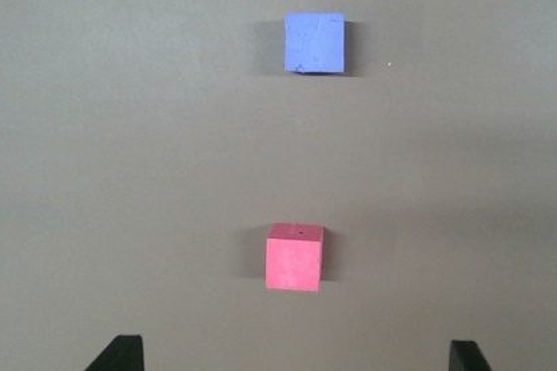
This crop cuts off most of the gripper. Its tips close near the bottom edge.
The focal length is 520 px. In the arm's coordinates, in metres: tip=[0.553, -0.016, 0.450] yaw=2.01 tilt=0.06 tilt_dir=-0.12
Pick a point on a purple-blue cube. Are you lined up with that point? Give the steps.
Purple-blue cube: pixel (313, 34)
Going straight down, the gripper lands at: (334, 172)
Offset right in the picture ≈ -0.018 m
Offset up in the picture ≈ 0.153 m
Picture right, in the arm's axes = (cos(yaw), sin(yaw)) = (cos(2.01), sin(2.01)) = (-0.425, 0.905)
Picture up, in the arm's axes = (-sin(yaw), cos(yaw)) = (-0.905, -0.425)
Move = offset right × picture right + offset up × picture up = -0.018 × (-0.425, 0.905) + 0.153 × (-0.905, -0.425) = (-0.131, -0.081) m
Goal = tip + move = (0.553, -0.016) + (-0.131, -0.081) = (0.422, -0.097) m
Length of the move = √((-0.131)² + (-0.081)²) = 0.154 m
Lined up (within 0.02 m)? 0.154 ≥ 0.02, so no
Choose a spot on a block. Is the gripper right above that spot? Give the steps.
Block: pixel (294, 244)
Going straight down, the gripper lands at: (334, 172)
Offset right in the picture ≈ -0.044 m
Offset up in the picture ≈ -0.073 m
Picture right, in the arm's axes = (cos(yaw), sin(yaw)) = (cos(2.01), sin(2.01)) = (-0.425, 0.905)
Picture up, in the arm's axes = (-sin(yaw), cos(yaw)) = (-0.905, -0.425)
Move = offset right × picture right + offset up × picture up = -0.044 × (-0.425, 0.905) + (-0.073) × (-0.905, -0.425) = (0.085, -0.009) m
Goal = tip + move = (0.553, -0.016) + (0.085, -0.009) = (0.638, -0.025) m
Length of the move = √(0.085² + (-0.009)²) = 0.085 m
Lined up (within 0.02 m)? 0.085 ≥ 0.02, so no
